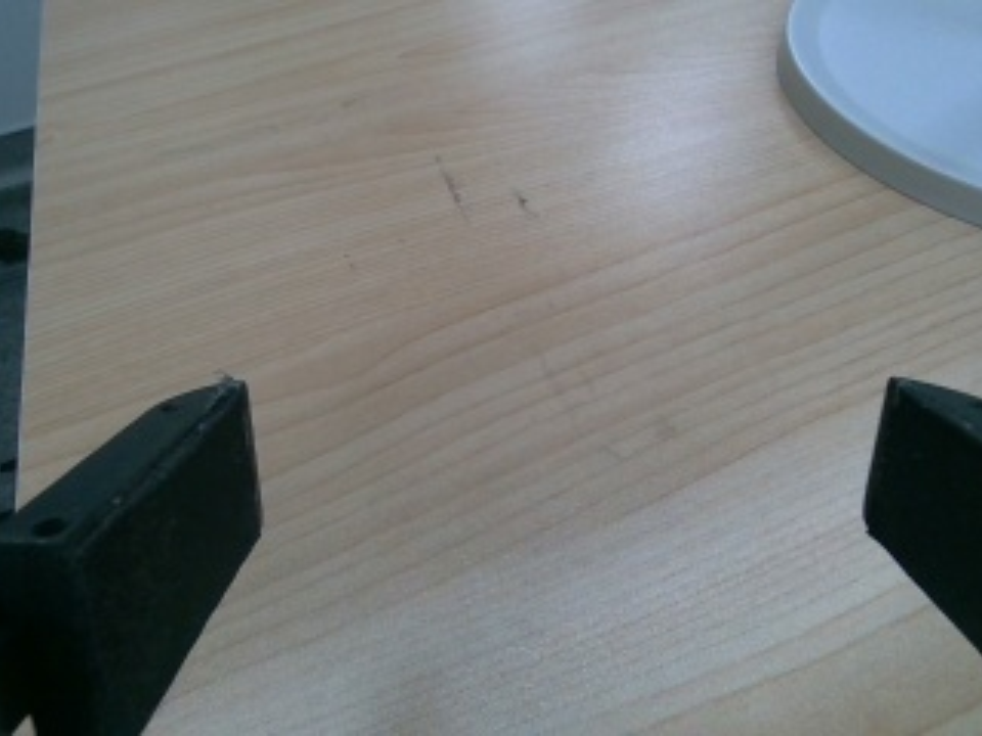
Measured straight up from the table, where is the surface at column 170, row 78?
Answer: 0.0 cm
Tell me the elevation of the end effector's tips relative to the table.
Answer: 5.8 cm
